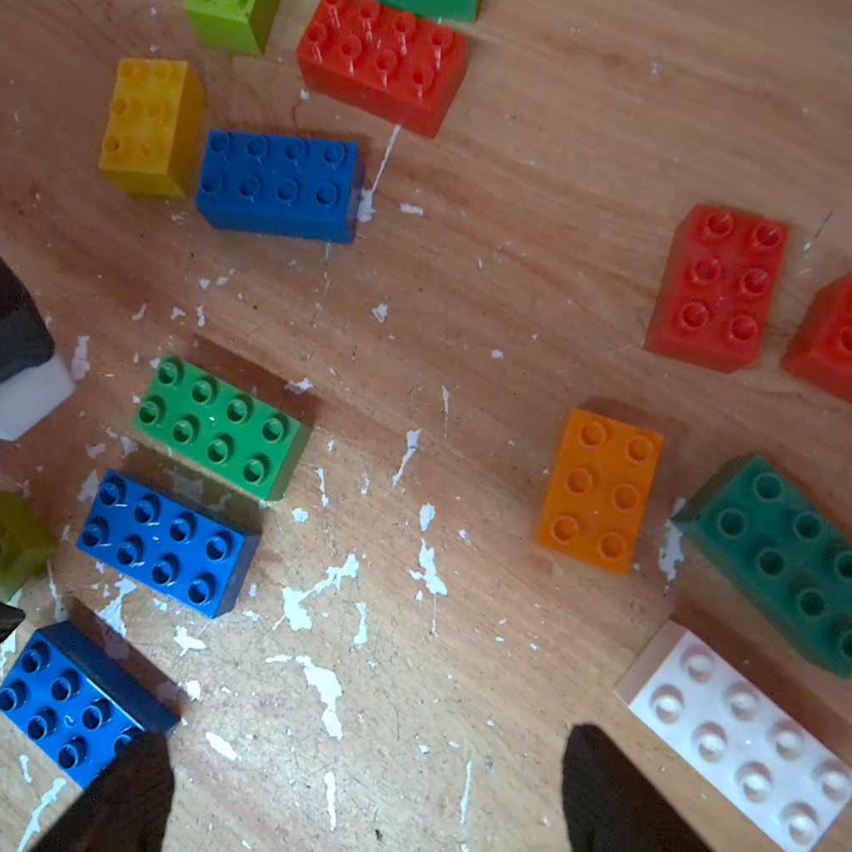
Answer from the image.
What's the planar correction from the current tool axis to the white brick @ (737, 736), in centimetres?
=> 11.6 centimeters right, 7.3 centimeters down
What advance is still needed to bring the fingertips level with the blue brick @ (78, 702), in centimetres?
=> 8.9 centimeters
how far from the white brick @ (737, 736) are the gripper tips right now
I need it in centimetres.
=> 15.0 centimeters
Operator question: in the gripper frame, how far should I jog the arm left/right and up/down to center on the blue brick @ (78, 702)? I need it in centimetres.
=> 11.4 centimeters left, 9.4 centimeters down
